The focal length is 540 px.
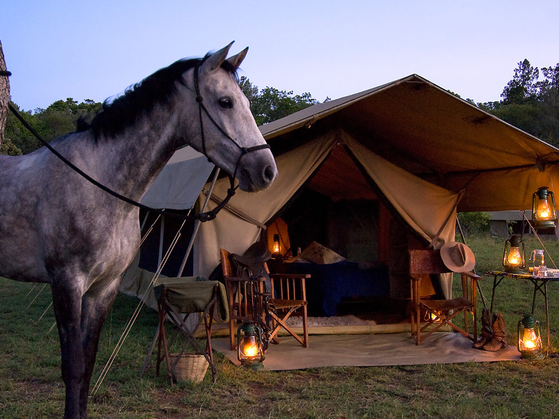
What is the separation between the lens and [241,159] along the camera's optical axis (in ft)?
7.57

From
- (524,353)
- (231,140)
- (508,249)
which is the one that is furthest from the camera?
(508,249)

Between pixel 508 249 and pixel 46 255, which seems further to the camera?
pixel 508 249

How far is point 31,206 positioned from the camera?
2489 millimetres

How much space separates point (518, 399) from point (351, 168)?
147 inches

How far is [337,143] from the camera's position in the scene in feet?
18.5

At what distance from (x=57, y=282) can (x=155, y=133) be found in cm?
81

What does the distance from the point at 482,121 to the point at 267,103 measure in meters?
27.3

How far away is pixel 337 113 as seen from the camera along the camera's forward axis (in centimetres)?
574

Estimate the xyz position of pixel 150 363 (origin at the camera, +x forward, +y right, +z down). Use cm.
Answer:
(451, -110, 130)

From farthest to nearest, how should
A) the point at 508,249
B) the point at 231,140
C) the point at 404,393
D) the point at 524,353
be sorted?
the point at 508,249
the point at 524,353
the point at 404,393
the point at 231,140

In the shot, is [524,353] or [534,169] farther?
[534,169]

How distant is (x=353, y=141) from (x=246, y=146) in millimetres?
3491

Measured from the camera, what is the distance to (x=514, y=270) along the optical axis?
5.52 metres

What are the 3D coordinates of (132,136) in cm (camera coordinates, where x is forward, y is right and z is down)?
(251, -70, -35)

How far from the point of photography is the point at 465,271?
5750 mm

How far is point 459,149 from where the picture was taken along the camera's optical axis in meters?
5.97

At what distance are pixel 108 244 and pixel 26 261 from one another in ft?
1.55

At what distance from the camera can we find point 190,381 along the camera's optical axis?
3.96 metres

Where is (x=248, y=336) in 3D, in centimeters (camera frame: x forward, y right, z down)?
(440, -25, 104)

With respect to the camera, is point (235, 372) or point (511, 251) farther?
point (511, 251)

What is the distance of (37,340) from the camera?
519 cm

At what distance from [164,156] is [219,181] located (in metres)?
2.50
